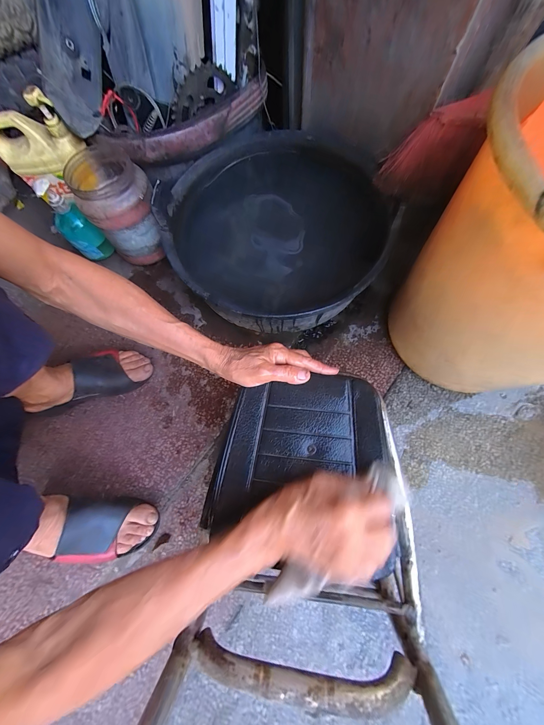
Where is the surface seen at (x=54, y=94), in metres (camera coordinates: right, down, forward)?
(-0.373, -0.459, 0.433)

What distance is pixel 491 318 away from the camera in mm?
275

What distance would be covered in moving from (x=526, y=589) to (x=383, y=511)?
1.259ft

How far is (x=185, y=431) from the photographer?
1.562ft

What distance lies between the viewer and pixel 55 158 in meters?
0.469

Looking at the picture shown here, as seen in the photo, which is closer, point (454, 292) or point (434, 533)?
point (454, 292)

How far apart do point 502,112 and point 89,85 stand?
0.647m

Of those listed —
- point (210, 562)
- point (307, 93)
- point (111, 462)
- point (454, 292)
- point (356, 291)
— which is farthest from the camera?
point (307, 93)

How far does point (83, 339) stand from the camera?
1.809 feet

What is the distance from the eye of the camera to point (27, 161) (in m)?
0.468

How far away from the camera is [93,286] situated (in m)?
0.288

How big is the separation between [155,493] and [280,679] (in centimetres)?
31.3

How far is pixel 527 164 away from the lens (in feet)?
0.603

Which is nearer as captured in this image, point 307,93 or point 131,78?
point 131,78

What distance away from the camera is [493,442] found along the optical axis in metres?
0.457

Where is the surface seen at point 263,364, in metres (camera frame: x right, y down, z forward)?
(-0.010, 0.003, 0.314)

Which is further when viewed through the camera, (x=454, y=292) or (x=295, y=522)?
(x=454, y=292)

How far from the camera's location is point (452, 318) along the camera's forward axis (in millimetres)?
332

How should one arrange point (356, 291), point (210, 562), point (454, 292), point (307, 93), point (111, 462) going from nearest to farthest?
point (210, 562) → point (454, 292) → point (356, 291) → point (111, 462) → point (307, 93)

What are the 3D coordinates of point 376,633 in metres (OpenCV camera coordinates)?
(0.161, 0.417, 0.387)

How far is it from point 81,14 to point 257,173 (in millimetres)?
350

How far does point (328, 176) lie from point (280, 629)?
83.8 centimetres

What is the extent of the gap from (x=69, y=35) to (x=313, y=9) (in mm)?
402
